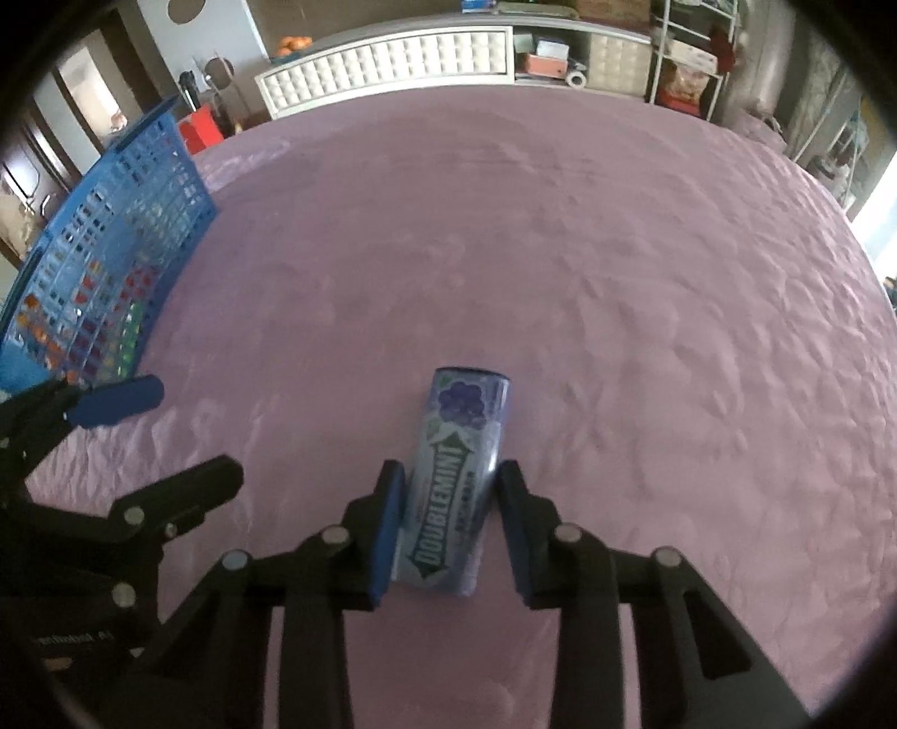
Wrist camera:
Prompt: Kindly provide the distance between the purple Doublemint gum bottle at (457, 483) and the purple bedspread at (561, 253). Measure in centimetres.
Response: approx 13.8 cm

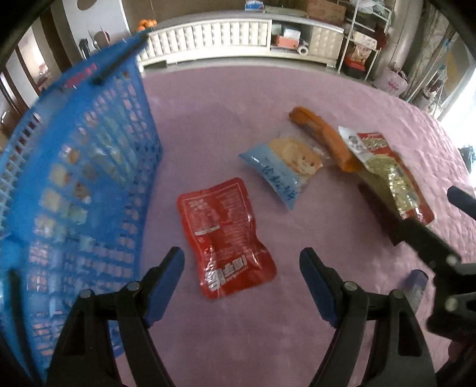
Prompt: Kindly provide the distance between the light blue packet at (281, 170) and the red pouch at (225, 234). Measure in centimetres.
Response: approx 6.8 cm

